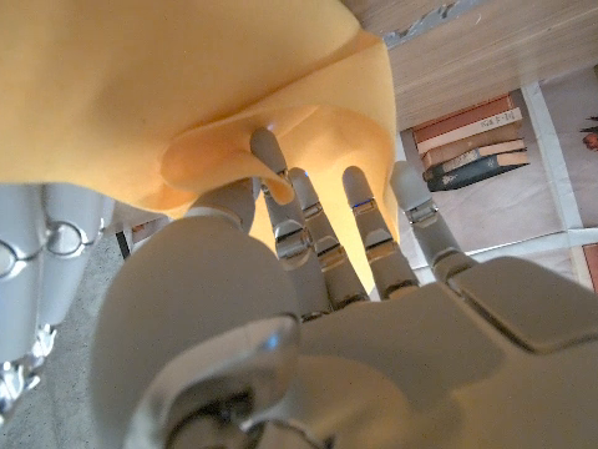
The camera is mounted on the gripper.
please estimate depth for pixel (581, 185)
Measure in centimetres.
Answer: Estimated at 31.4 centimetres.
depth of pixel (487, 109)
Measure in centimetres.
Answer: Approximately 35.3 centimetres.
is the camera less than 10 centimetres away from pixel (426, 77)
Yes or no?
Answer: No.
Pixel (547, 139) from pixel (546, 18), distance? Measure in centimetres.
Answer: I'd say 19.6 centimetres.
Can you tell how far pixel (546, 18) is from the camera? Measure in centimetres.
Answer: It's 18.5 centimetres away.
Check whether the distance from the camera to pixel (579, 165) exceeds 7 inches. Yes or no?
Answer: Yes.
